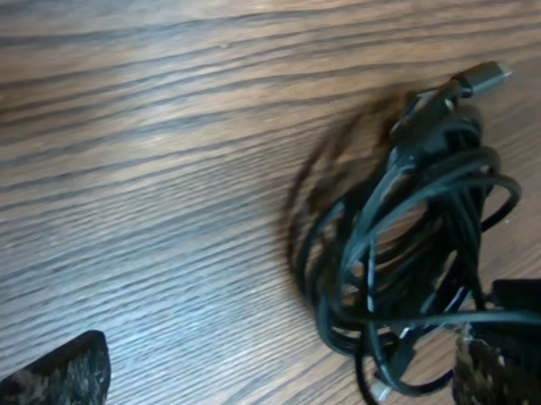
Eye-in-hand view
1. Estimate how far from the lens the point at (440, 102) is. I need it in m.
approximately 0.182 m
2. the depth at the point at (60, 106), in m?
approximately 0.135 m
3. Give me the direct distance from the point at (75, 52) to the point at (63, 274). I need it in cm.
approximately 7.4 cm
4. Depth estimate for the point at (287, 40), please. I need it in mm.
approximately 158 mm
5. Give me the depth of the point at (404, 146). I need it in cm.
approximately 17.6 cm
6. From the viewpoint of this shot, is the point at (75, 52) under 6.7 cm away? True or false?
false
